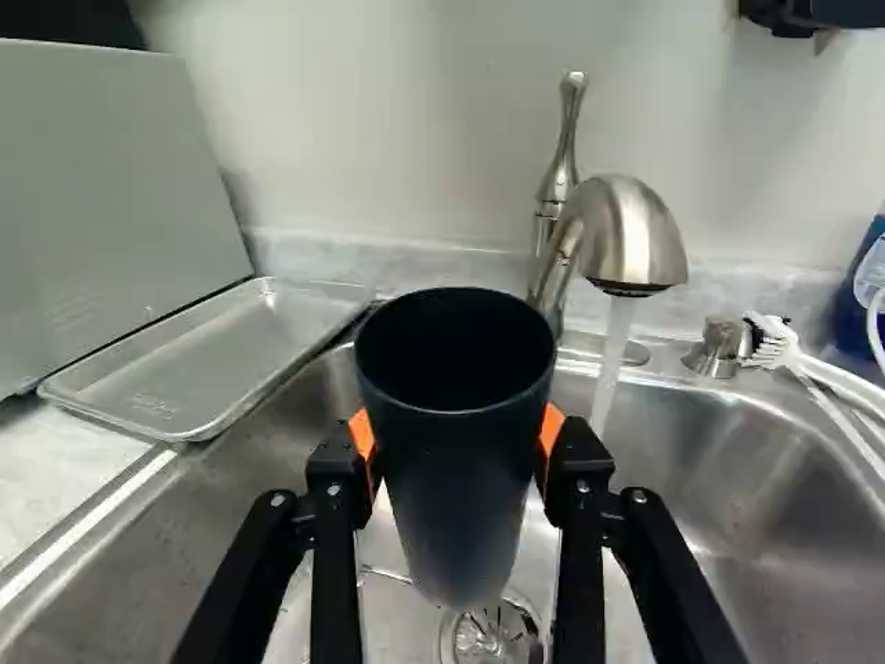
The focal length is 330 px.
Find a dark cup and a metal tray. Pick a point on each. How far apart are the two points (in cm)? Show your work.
Dark cup: pixel (457, 363), depth ≈ 17.9 cm
Metal tray: pixel (173, 383), depth ≈ 34.2 cm
Offset in the image plane ≈ 30.0 cm
Depth offset = 34.2 - 17.9 = 16.3 cm
Distance = sqrt(offset in the image plane^2 + depth offset^2) = sqrt(30.0^2 + 16.3^2) = 34.1 cm
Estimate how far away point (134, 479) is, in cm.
25.1
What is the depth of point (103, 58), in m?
0.314
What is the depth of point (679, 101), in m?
0.341
